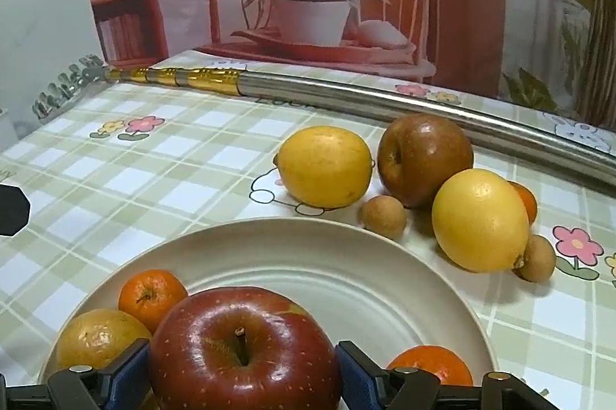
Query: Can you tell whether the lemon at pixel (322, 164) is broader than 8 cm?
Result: No
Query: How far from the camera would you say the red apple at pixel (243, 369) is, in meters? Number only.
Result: 0.115
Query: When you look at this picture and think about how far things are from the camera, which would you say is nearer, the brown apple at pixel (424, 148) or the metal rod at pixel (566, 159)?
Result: brown apple
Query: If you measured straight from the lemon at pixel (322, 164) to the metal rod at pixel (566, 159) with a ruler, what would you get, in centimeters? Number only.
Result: 22.4
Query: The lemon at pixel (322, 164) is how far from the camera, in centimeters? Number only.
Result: 25.9
